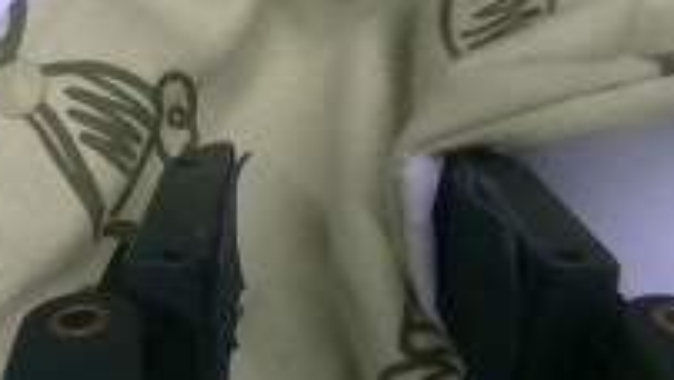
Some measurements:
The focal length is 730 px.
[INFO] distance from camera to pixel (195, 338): 2.9in
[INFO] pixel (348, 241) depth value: 3.8in
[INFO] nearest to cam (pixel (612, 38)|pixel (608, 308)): pixel (608, 308)
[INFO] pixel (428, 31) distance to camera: 3.8in
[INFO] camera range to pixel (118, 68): 4.1in
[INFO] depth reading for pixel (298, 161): 4.1in
